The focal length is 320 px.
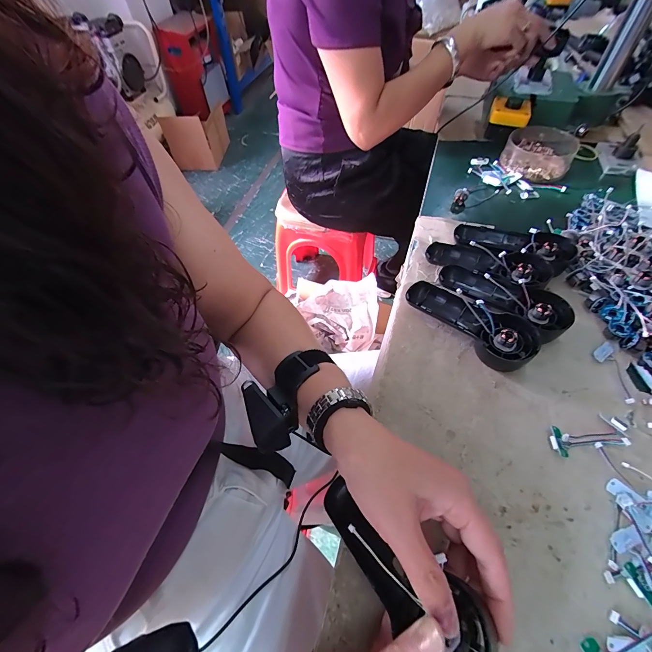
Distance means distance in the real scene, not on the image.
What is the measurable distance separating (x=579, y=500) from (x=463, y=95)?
0.876 metres

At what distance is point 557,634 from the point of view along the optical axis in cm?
23.9

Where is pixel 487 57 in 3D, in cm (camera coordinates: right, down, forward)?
(32.0, -53.4, 63.6)

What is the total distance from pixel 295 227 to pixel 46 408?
0.918m

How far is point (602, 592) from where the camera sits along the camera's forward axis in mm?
250

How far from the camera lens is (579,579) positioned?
0.256m

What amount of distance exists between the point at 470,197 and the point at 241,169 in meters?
1.855

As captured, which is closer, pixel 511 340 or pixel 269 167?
pixel 511 340

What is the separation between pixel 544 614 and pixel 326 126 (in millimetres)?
844

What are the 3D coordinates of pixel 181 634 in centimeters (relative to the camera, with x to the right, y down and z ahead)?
(-9.8, 21.0, 21.8)

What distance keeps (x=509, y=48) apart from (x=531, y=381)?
0.646m

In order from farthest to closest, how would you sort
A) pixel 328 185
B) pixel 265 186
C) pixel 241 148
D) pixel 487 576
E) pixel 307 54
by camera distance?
pixel 241 148
pixel 265 186
pixel 328 185
pixel 307 54
pixel 487 576

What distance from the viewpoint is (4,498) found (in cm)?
12.4

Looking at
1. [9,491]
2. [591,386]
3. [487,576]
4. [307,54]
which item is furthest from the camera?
[307,54]

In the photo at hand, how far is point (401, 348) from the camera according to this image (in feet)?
1.246

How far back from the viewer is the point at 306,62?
64.3 cm

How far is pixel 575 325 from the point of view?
38.2 centimetres

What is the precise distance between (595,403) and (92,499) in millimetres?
435

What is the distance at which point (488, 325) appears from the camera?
0.368 m

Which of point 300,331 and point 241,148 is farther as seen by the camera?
point 241,148

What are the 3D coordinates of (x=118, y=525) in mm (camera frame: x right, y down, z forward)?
(-105, 100, 161)

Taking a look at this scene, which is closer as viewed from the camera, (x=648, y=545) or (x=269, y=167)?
(x=648, y=545)

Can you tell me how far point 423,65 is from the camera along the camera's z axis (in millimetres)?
638
